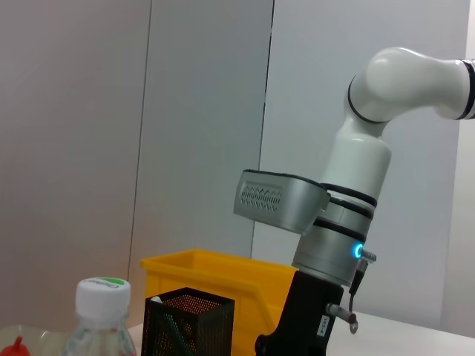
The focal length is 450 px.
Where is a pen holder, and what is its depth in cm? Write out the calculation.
Pixel: (190, 324)
Edge pixels: (144, 321), (232, 321)
Span in pixels = 232 - 144 = 88 px
Actual span ≈ 9.6 cm
Depth = focal length * actual span / span in pixels = 450 * 9.6 / 88 = 49.1 cm
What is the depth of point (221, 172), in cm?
89.5
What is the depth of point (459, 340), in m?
0.77
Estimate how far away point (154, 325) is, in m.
0.48
